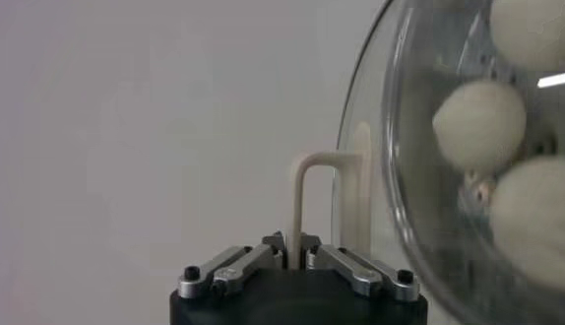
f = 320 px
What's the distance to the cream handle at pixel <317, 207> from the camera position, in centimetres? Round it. That's 56 centimetres.
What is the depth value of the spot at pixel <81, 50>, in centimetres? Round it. 51 centimetres.
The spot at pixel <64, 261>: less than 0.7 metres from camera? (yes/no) Yes.
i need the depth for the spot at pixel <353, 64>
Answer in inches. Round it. The camera is 22 inches from the spot at pixel <353, 64>.
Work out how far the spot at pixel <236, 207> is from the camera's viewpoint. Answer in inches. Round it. 21 inches.
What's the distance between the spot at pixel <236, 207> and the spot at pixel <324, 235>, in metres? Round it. Close to 0.16 metres.
